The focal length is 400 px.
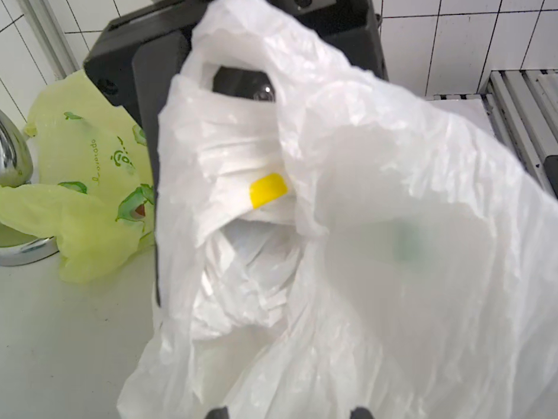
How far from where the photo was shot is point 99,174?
1.412 ft

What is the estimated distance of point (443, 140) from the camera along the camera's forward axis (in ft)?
0.285

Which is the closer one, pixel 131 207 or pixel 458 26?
pixel 131 207

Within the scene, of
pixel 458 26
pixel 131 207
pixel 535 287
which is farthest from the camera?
pixel 458 26

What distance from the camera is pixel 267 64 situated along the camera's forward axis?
9.2cm

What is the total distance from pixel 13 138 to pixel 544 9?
0.680 metres

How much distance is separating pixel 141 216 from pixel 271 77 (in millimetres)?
337

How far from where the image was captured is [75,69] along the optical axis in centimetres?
69.4

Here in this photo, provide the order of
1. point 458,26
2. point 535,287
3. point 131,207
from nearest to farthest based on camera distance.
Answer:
point 535,287, point 131,207, point 458,26

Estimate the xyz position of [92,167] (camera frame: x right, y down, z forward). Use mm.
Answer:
(-204, -43, 434)

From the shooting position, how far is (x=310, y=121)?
0.089 m

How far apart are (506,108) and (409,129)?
550mm

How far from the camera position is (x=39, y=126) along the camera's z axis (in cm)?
44.1

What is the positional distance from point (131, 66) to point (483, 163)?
10.4 cm

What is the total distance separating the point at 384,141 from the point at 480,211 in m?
0.025

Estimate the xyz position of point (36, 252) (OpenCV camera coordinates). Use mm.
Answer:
(-269, 45, 445)

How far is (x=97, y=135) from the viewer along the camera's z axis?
439 mm

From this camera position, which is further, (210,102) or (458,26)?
(458,26)

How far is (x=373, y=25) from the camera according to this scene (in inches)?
5.04

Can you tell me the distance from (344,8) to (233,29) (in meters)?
0.049

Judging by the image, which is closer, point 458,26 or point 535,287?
point 535,287

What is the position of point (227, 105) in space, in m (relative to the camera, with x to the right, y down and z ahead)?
(-0.013, -0.025, 0.100)

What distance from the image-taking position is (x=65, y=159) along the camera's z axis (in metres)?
0.439
